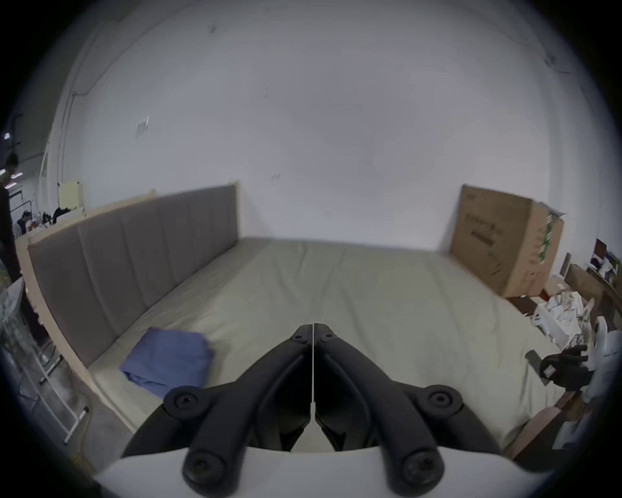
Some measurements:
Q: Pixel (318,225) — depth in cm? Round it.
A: approx. 115cm
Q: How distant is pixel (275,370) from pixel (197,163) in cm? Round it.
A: approx. 144cm
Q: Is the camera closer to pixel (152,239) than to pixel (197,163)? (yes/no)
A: yes
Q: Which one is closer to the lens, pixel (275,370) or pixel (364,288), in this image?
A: pixel (275,370)
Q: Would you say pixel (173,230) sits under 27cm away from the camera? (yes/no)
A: no
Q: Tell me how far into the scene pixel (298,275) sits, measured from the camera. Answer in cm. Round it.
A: approx. 78cm
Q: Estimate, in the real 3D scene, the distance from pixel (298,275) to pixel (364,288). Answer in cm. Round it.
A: approx. 28cm
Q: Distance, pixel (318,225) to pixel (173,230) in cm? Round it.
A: approx. 82cm
